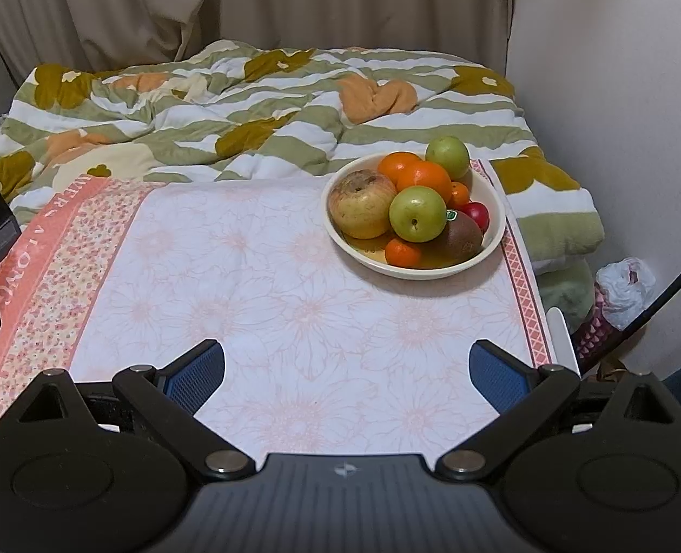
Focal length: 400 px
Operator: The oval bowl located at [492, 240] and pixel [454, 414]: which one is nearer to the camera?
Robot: Pixel [454, 414], I think.
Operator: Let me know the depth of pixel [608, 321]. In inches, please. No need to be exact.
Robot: About 28 in.
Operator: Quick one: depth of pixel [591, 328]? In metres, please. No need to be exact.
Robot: The depth is 0.78 m.
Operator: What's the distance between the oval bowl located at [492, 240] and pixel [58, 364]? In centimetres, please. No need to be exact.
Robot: Just about 47 cm.
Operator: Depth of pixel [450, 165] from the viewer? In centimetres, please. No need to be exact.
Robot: Looks like 43 cm.
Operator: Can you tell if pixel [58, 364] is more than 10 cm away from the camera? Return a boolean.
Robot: True
